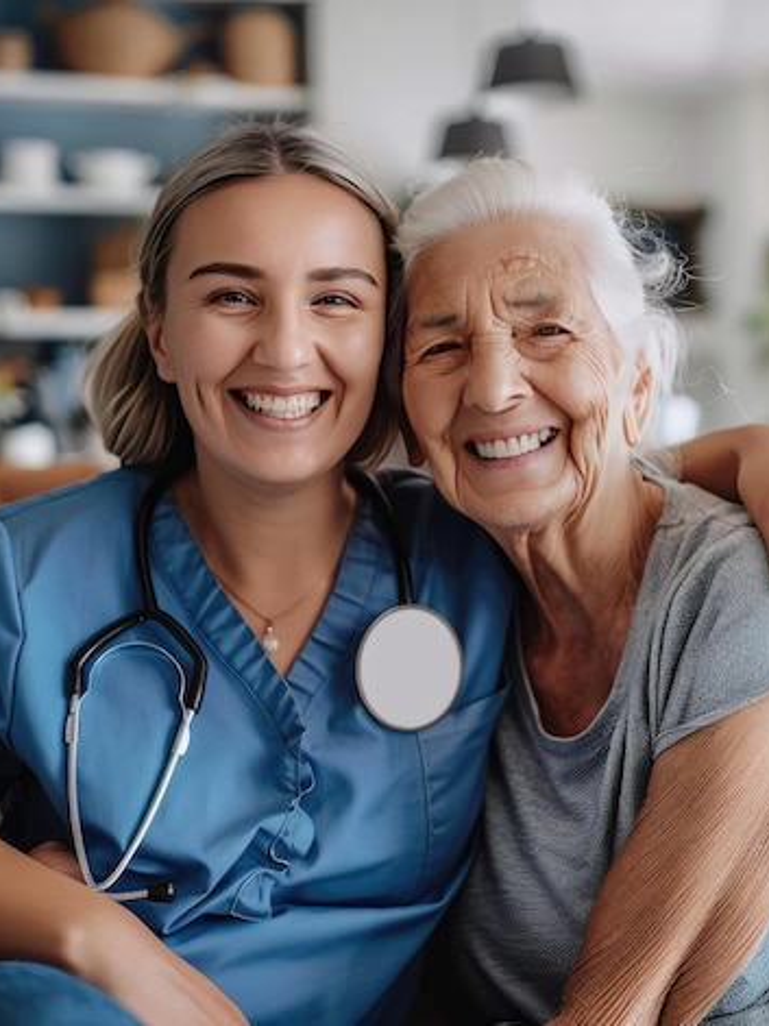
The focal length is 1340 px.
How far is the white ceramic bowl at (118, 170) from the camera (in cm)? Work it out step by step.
Edges: (68, 165), (157, 174)
Physical size: about 32.9 cm
Size in the image = sqrt((157 - 68)^2 + (174 - 165)^2) = 89 px
Distance = focal length * physical size / size in the image = 1340 * 32.9 / 89 = 495.3 cm
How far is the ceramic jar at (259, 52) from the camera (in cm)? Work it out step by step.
Edges: (262, 7), (262, 86)
Physical size: about 30.0 cm
Size in the image = 86 - 7 = 79 px
Distance = focal length * physical size / size in the image = 1340 * 30.0 / 79 = 508.9 cm
